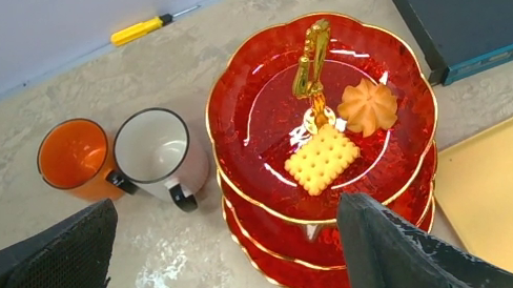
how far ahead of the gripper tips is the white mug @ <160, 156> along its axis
0.263 m along the approach axis.
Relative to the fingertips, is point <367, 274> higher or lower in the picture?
Point <367, 274> is lower in the picture.
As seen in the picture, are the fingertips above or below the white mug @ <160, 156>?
In the picture, the fingertips are below the white mug @ <160, 156>.
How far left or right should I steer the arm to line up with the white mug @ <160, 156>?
Best guess: 0.111 m to the left.
